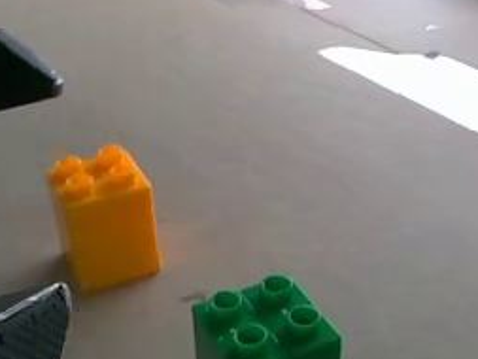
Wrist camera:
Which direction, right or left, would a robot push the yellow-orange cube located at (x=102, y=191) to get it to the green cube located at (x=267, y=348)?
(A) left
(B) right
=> (B)
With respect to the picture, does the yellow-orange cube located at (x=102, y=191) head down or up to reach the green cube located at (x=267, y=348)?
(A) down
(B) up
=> (A)
